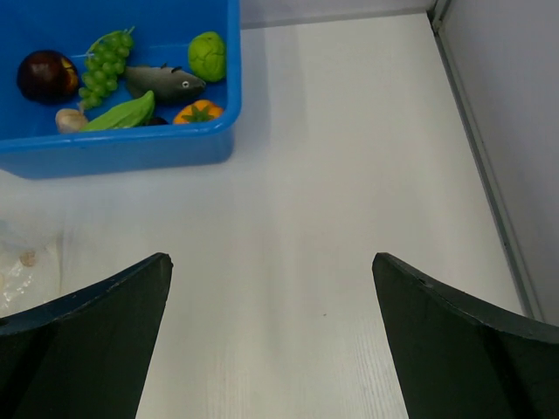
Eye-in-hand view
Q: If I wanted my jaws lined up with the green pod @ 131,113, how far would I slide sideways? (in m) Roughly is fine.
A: Looks like 0.21 m left.
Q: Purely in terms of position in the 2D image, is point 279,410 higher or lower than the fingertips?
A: In the 2D image, point 279,410 appears lower than the fingertips.
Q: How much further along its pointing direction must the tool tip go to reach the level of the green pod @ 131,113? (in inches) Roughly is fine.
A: Approximately 14 in.
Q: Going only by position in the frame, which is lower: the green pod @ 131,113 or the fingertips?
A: The fingertips are lower in the frame.
